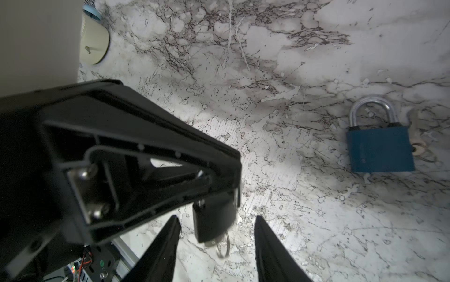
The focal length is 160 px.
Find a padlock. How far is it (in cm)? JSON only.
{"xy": [380, 149], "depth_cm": 14.7}
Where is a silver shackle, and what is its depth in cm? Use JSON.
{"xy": [378, 100], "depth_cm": 15.7}
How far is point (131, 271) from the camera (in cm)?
5.9
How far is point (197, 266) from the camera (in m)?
0.221
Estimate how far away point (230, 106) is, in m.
0.226
